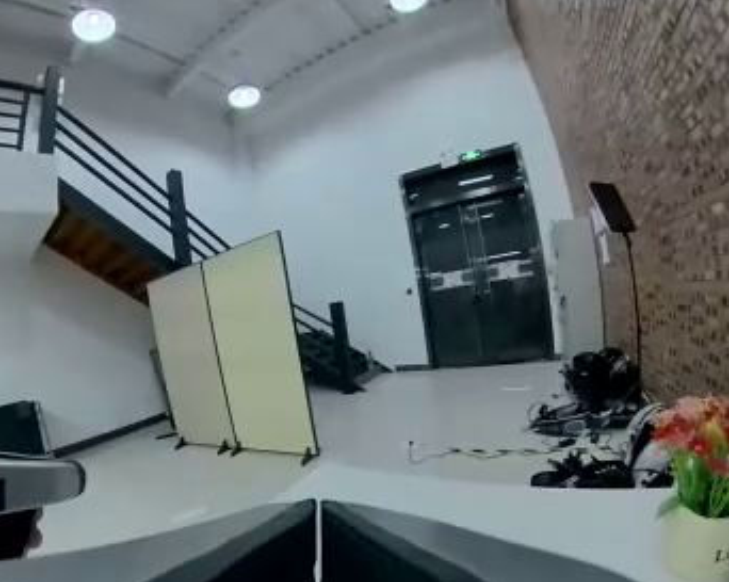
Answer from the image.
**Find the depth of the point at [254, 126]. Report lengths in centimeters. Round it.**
~649 cm.

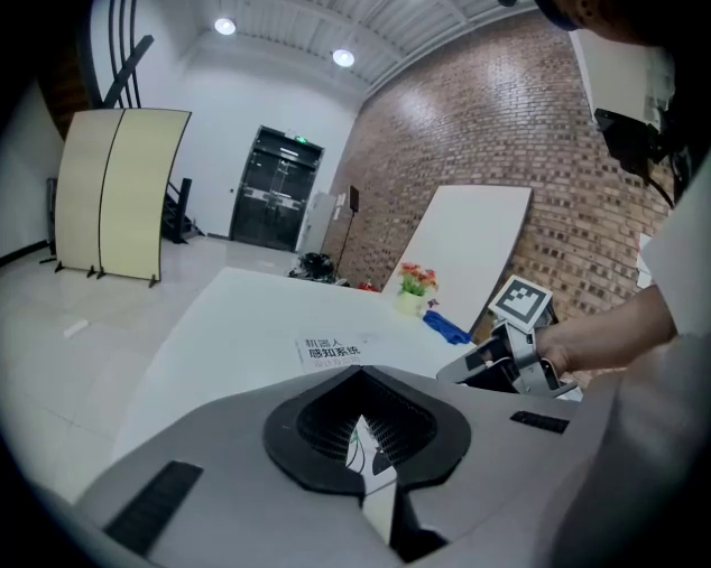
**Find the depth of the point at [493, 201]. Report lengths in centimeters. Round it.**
~101 cm.

